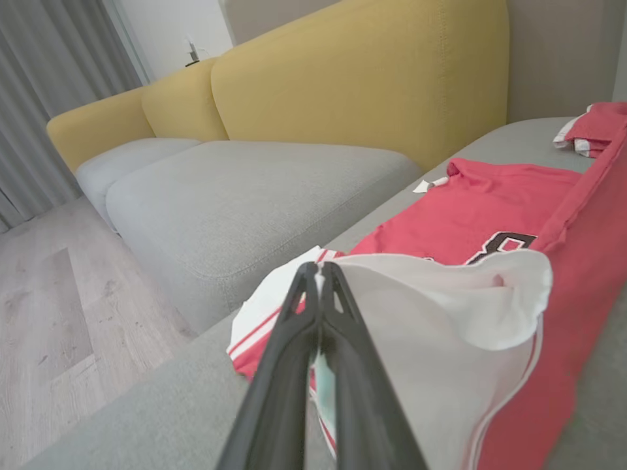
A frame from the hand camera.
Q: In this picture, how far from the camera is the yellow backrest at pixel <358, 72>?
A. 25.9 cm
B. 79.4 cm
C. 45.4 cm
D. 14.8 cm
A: B
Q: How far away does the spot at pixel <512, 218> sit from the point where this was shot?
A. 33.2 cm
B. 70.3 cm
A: A
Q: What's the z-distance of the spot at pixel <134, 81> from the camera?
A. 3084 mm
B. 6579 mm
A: A
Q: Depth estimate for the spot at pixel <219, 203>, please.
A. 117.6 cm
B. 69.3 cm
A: B
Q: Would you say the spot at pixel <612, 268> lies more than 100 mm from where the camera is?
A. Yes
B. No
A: A
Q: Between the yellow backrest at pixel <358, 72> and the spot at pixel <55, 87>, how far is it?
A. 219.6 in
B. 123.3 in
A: B
